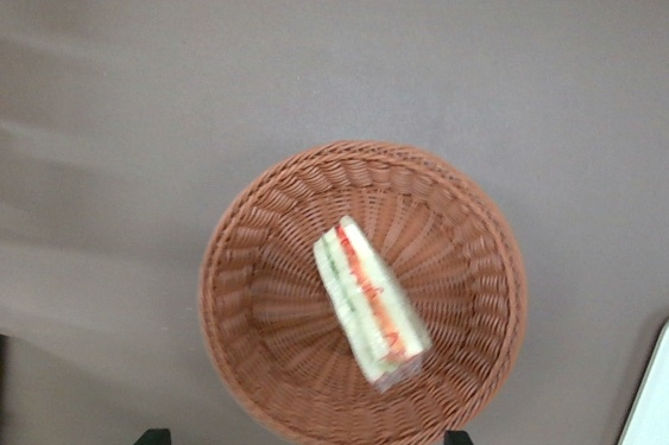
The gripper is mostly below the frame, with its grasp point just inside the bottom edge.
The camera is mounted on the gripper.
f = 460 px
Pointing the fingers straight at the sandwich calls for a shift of 3.3 cm to the right and 0.5 cm up.
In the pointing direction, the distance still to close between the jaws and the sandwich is 20.3 cm.
